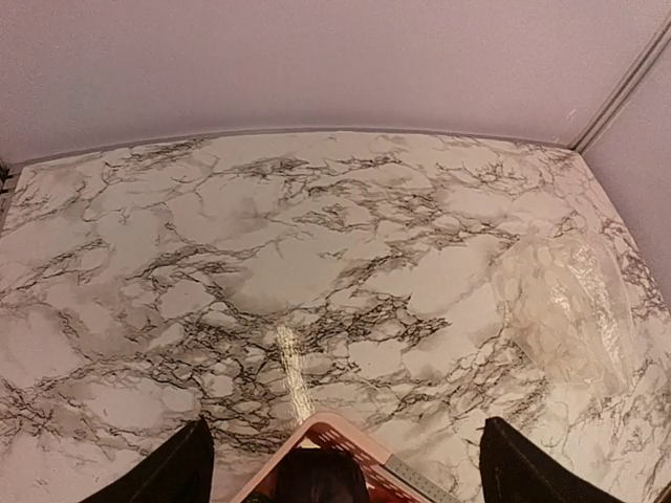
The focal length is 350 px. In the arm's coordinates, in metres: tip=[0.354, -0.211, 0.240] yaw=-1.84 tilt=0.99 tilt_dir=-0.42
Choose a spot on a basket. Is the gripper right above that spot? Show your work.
Basket: pixel (327, 430)
Spot straight below the gripper: (296, 447)
Gap right in the picture ≈ 0.022 m
Gap up in the picture ≈ 0.013 m
Picture right, in the arm's axes = (cos(yaw), sin(yaw)) = (cos(-1.84), sin(-1.84)) = (-0.266, -0.964)
Picture up, in the arm's axes = (-sin(yaw), cos(yaw)) = (0.964, -0.266)
Move = gap right × picture right + gap up × picture up = 0.022 × (-0.266, -0.964) + 0.013 × (0.964, -0.266) = (0.007, -0.025) m
New position = tip + move = (0.354, -0.211) + (0.007, -0.025) = (0.361, -0.236) m
Distance to move = √(0.007² + (-0.025)²) = 0.026 m
Lined up (within 0.02 m)? 0.026 ≥ 0.02, so no
